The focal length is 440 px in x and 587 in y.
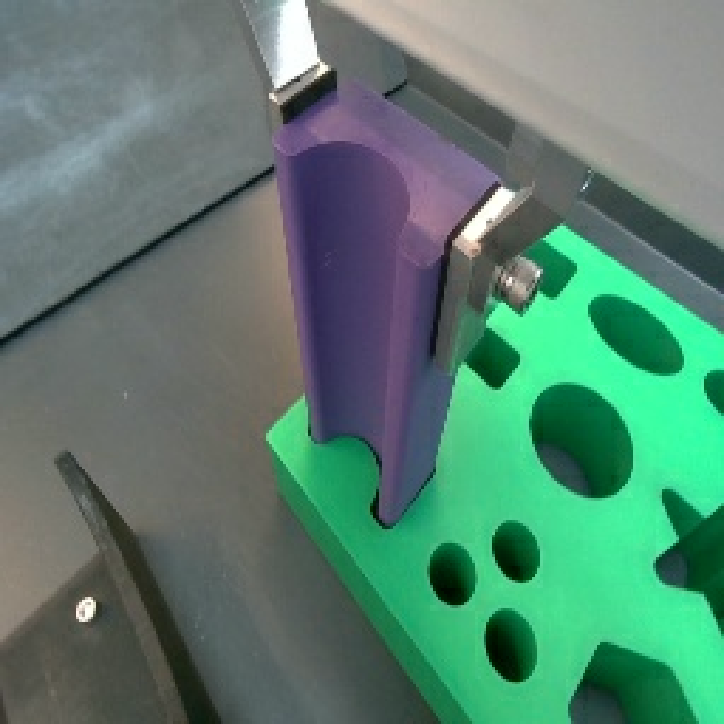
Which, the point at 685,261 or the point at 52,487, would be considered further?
the point at 685,261

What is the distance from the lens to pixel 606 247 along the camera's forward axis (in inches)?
14.54

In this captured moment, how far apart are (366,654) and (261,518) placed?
0.082m

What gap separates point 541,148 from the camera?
8.7 centimetres

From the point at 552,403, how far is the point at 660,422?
5.2 cm

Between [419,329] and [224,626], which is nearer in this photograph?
[419,329]

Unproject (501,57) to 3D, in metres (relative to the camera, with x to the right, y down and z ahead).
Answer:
(0.025, -0.039, 0.074)

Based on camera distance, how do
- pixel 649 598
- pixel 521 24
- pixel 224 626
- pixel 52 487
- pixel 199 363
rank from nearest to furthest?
pixel 521 24 < pixel 649 598 < pixel 224 626 < pixel 52 487 < pixel 199 363

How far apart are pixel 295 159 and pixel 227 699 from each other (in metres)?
0.196

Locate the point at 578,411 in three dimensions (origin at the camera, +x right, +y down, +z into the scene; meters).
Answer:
(0.127, 0.021, 0.249)

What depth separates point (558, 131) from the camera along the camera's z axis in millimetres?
73

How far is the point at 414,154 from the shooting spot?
120mm

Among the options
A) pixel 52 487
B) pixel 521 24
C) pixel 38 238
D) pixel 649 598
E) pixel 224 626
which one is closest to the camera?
pixel 521 24

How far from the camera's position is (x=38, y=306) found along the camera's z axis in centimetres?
33.7

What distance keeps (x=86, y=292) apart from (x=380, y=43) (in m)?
0.351

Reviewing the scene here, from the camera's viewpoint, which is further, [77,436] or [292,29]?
[77,436]

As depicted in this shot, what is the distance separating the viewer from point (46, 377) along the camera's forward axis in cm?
31.1

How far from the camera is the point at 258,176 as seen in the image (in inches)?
16.47

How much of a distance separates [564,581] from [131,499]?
0.781 ft

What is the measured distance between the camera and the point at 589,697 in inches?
8.27

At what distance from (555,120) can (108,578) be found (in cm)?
26.3

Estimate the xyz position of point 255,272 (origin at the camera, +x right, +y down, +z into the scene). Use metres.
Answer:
(-0.079, -0.054, 0.358)

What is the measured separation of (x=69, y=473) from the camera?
19.6 cm
